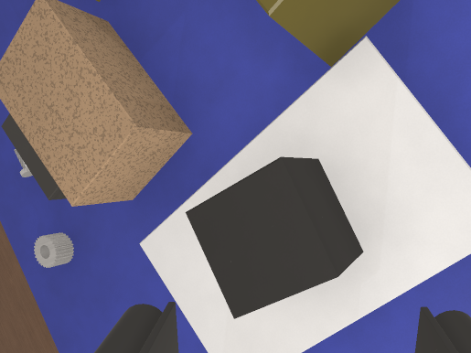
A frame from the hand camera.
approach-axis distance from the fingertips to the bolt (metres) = 0.253
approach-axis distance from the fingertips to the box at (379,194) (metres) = 0.115
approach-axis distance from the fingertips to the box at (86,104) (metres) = 0.167
